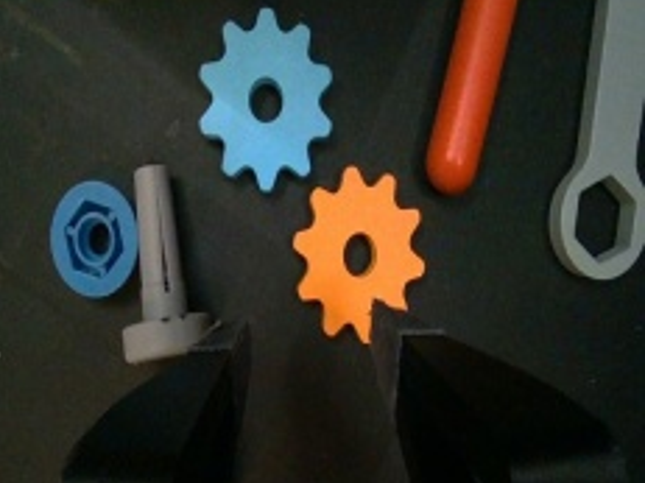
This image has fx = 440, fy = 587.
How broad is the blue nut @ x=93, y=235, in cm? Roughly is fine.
3 centimeters or so.

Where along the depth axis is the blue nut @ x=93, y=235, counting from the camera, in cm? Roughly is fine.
It's about 18 centimeters away.

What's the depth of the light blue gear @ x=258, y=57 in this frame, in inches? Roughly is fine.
About 7 inches.

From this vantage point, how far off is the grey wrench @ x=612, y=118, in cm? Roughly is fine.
Depth: 18 centimeters.

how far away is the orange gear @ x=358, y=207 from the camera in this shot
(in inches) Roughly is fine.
Around 7 inches.

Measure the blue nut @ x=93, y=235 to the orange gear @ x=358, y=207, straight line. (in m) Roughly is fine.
~0.11 meters

